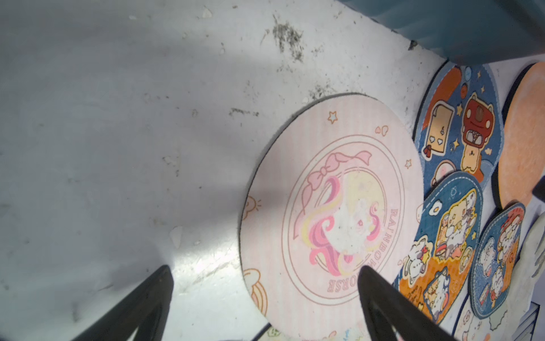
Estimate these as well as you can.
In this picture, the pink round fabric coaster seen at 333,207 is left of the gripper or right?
right
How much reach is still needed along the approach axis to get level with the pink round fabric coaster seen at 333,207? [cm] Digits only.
5.2
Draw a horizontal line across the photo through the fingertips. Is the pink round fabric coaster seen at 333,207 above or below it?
above
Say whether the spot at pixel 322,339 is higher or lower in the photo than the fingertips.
lower
